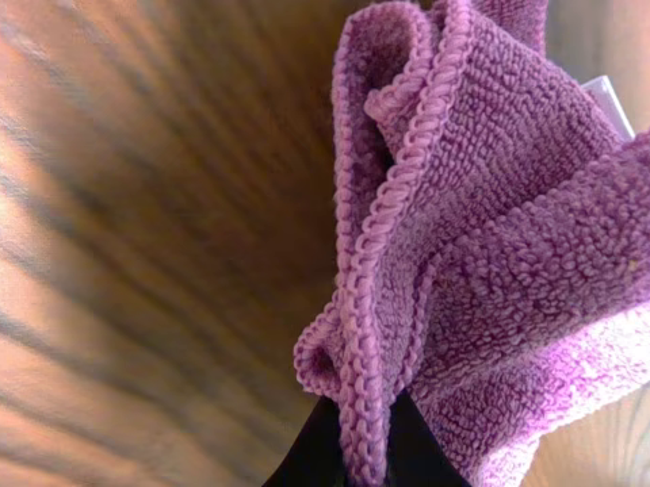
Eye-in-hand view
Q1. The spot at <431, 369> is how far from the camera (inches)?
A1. It's 3.7in away.

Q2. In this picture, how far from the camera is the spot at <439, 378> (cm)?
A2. 9.5cm from the camera.

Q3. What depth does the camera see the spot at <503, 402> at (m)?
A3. It's roughly 0.106m from the lens.

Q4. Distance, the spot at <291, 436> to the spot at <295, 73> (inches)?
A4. I get 4.1in.

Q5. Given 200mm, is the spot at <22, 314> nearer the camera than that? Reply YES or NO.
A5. YES

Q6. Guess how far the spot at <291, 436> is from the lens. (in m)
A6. Approximately 0.136m.

